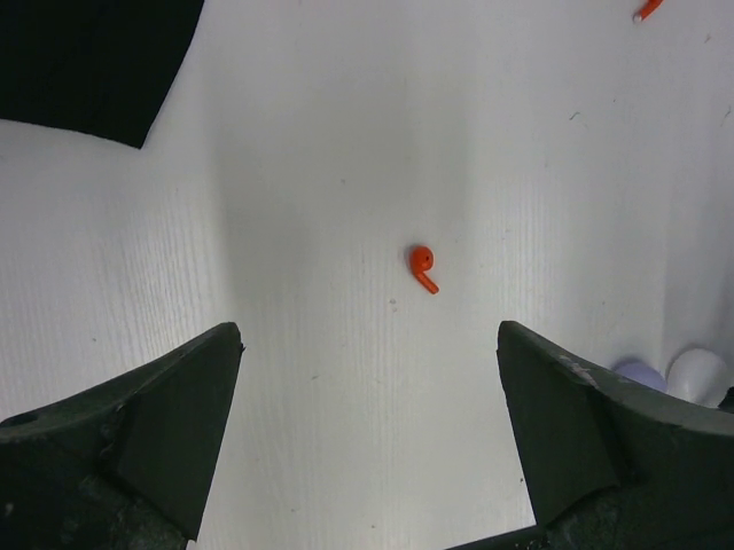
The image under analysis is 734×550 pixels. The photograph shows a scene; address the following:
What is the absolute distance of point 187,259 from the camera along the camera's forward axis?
250 mm

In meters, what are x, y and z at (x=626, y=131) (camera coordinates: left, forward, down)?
(-0.179, 0.315, -0.101)

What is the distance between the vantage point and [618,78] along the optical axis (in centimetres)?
30.7

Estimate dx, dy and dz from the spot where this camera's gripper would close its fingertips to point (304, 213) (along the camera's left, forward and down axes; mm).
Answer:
(39, 115, -55)

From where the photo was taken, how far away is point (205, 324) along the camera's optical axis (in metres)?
0.26

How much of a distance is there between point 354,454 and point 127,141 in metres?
0.23

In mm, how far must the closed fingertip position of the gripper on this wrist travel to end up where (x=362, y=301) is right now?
132

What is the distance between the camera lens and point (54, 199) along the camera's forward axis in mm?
229

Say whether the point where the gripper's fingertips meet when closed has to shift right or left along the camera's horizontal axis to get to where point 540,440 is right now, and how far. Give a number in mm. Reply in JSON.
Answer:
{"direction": "right", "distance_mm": 44}

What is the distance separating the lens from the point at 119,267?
0.24 meters

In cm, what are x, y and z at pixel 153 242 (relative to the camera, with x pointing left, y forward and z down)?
(12.1, 24.4, -1.7)

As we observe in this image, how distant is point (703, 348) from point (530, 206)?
201 mm

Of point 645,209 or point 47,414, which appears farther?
point 645,209

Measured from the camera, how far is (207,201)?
0.25m

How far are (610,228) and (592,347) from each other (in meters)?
0.09

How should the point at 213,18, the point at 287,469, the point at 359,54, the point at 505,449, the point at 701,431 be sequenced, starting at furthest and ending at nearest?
1. the point at 505,449
2. the point at 287,469
3. the point at 359,54
4. the point at 213,18
5. the point at 701,431

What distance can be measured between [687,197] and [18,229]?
0.44 metres

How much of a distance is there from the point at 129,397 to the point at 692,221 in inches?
15.52

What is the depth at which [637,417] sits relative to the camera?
7.3 centimetres

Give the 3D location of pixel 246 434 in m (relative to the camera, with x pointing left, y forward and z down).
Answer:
(0.079, 0.274, 0.099)

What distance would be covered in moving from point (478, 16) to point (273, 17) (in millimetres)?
125

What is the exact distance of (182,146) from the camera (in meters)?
0.24

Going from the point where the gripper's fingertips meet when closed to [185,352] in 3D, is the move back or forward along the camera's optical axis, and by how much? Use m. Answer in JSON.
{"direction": "back", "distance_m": 0.035}

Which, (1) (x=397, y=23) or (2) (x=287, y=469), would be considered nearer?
(1) (x=397, y=23)

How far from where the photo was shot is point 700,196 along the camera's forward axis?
34.0 centimetres

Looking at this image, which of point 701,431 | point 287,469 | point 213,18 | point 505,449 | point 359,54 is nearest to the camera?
point 701,431

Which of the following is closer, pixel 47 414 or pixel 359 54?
pixel 47 414
